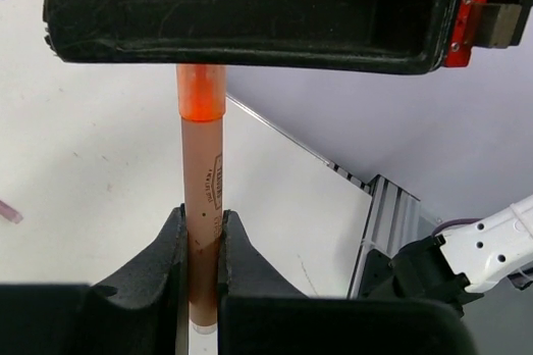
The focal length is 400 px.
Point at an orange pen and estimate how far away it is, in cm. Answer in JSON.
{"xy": [202, 82], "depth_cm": 10.0}
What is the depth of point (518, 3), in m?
0.083
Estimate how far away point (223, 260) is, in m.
0.096
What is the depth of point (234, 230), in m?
0.120
